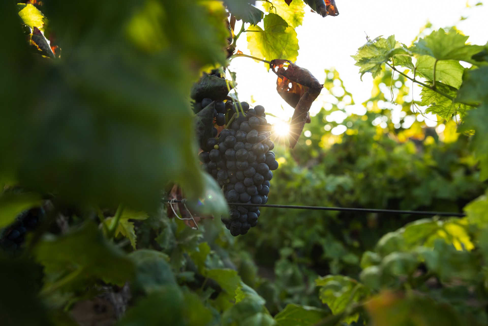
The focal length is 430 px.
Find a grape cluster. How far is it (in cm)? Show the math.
Position in the image: (242, 164)
Edges: (241, 233), (243, 102)
Size in pixels = √((243 − 241)² + (233 − 102)²) = 131 px
Actual size ≈ 16.9 cm
Depth = focal length × actual size / size in pixels = 430 × 16.9 / 131 = 55.5 cm
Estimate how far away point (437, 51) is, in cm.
45.9
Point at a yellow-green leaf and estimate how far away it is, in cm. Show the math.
Position in the image: (273, 39)
Edges: (247, 33), (298, 45)
Size in pixels = √((298 − 247)² + (45 − 33)²) = 52 px
Actual size ≈ 7.5 cm
Depth = focal length × actual size / size in pixels = 430 × 7.5 / 52 = 62.0 cm
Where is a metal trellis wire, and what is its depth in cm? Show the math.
Position in the image: (340, 209)
Edges: (170, 201), (462, 213)
Size in pixels = √((462 − 170)² + (213 − 201)²) = 292 px
Actual size ≈ 34.2 cm
Depth = focal length × actual size / size in pixels = 430 × 34.2 / 292 = 50.4 cm
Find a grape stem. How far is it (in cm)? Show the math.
Position in the image: (248, 56)
Edges: (230, 55), (270, 61)
Size in pixels = √((270 − 230)² + (61 − 55)²) = 40 px
Actual size ≈ 5.5 cm
Depth = focal length × actual size / size in pixels = 430 × 5.5 / 40 = 59.1 cm
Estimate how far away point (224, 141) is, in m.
0.54
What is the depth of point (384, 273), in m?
0.38
